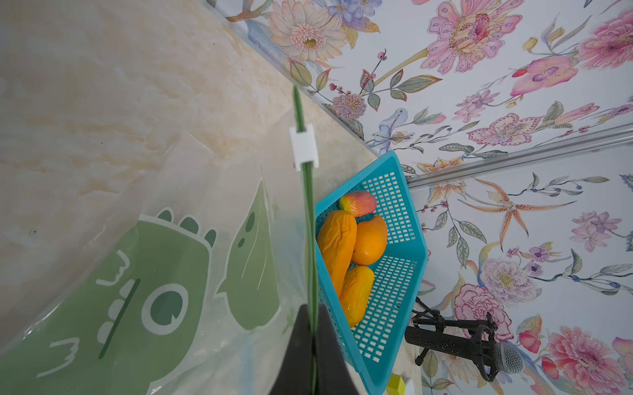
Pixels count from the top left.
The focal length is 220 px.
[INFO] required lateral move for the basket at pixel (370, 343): right
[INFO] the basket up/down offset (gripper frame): 299 millimeters down
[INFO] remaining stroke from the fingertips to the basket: 166 millimeters
